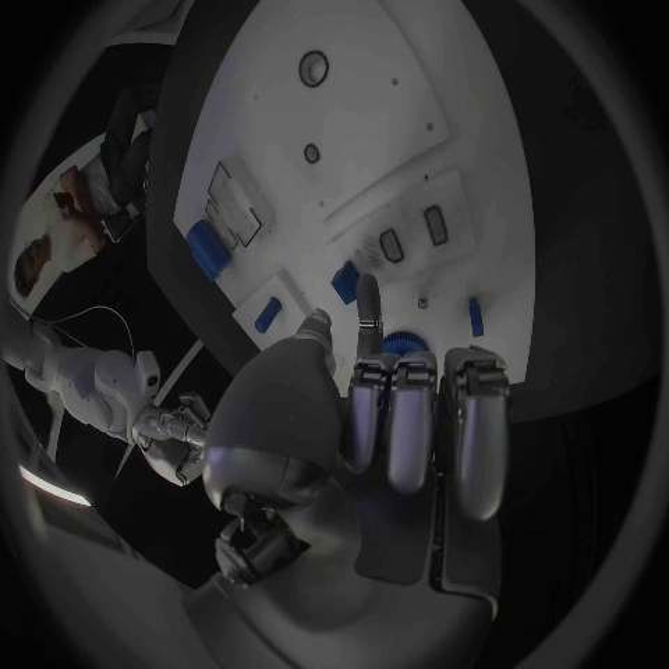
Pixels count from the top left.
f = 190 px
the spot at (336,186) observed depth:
12.4 cm
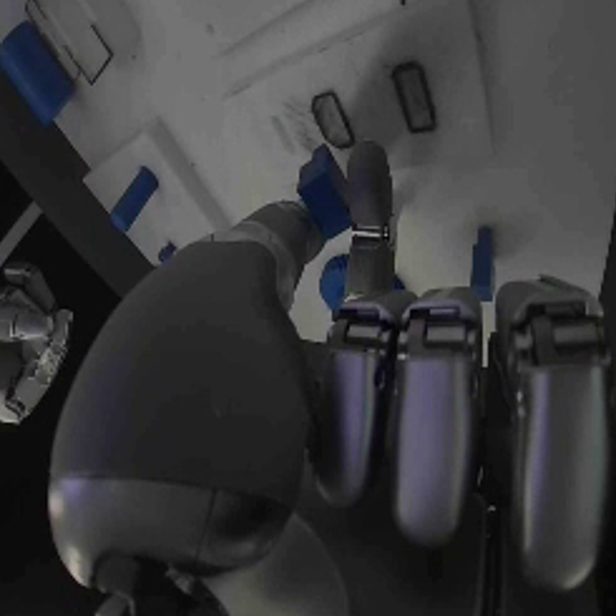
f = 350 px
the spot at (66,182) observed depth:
35.3 cm
